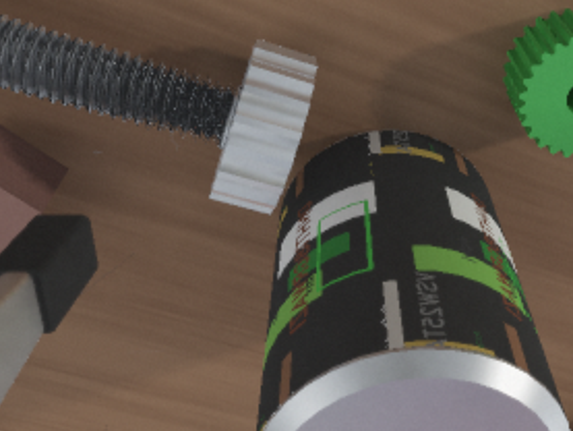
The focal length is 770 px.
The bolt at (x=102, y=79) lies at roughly 0.215 metres from the camera.
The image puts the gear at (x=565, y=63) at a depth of 0.212 metres.
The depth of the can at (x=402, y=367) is 0.163 metres.
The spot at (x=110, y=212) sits 0.276 metres from the camera.
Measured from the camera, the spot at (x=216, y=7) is 0.234 metres away.
